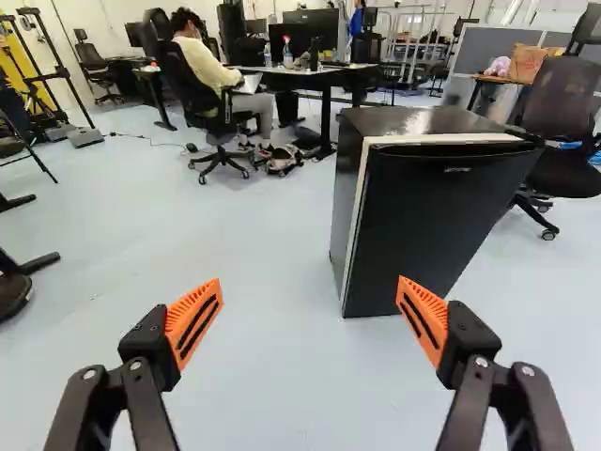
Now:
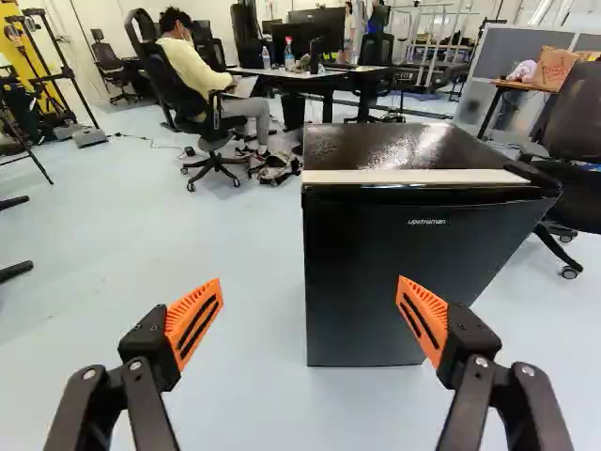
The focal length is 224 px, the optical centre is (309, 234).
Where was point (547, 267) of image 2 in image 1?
[528, 232]
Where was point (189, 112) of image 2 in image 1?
[200, 107]
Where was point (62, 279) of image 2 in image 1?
[95, 266]
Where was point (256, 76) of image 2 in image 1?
[260, 73]
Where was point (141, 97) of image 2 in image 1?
[126, 97]
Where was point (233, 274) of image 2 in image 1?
[260, 252]
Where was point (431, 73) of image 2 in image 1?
[412, 70]
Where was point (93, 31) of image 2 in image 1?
[76, 31]
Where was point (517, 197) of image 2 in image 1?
[514, 151]
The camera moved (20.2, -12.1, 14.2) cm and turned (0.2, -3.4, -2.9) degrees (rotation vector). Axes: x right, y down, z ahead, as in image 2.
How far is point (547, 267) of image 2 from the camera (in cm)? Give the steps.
Same point in image 1: (528, 232)
Lens distortion: small
With the camera's turn undone = (528, 232) rotated by (-0.2, 3.4, 2.9) degrees = (555, 245)
Disparity in y = 245 − 267 = -22 px
Pixels from centre = 245 − 234 = 11 px
Depth = (focal length × move down − pixels from centre × move ahead) / disparity = (224 × (-12.1) − 11 × 14.2) / (-22) = (-2710.4 − 156.2) / (-22) = -2866.6 / (-22) = 130.3 cm
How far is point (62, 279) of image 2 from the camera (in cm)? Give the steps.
Same point in image 1: (95, 266)
Lens distortion: too large to triangulate
Depth by eye ≈ 122.5 cm
